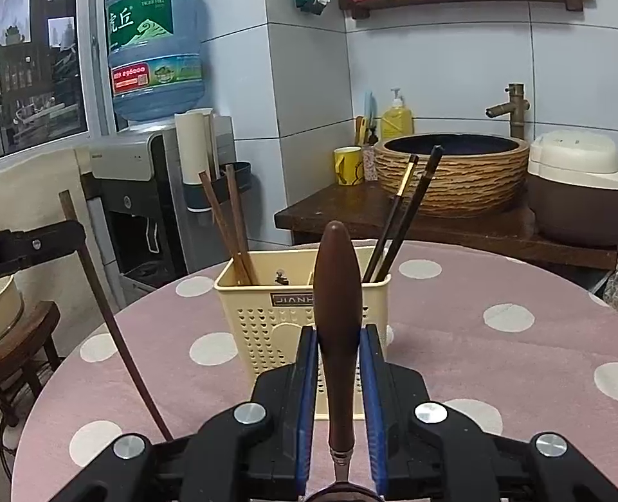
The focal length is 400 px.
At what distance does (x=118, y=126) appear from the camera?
109.8 cm

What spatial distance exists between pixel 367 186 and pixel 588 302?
2.481ft

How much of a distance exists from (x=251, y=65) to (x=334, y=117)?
334 millimetres

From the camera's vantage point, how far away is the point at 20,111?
873mm

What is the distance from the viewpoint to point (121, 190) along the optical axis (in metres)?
0.95

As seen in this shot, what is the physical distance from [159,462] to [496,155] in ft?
2.65

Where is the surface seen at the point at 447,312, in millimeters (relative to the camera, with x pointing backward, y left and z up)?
(-503, -184, -83)

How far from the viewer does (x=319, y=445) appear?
1.088ft

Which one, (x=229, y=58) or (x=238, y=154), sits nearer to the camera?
(x=229, y=58)

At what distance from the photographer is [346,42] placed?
3.812 ft

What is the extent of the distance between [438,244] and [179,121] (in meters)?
0.61

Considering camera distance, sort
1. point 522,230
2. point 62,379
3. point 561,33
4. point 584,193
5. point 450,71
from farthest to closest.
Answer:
1. point 450,71
2. point 561,33
3. point 522,230
4. point 584,193
5. point 62,379

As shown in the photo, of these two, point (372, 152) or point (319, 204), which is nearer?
point (319, 204)

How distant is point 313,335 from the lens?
0.12 m

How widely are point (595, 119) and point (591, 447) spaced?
3.177 feet

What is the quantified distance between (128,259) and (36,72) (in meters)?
0.66

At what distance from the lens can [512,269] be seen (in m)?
0.58

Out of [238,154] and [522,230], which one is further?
[238,154]

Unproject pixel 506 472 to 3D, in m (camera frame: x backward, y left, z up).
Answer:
(-0.059, -0.036, -0.042)

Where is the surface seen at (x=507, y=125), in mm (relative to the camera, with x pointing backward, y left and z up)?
(-1002, -569, 362)

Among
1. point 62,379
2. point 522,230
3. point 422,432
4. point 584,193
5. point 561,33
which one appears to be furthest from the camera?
point 561,33

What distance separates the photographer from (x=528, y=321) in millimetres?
450

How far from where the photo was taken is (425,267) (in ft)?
2.08
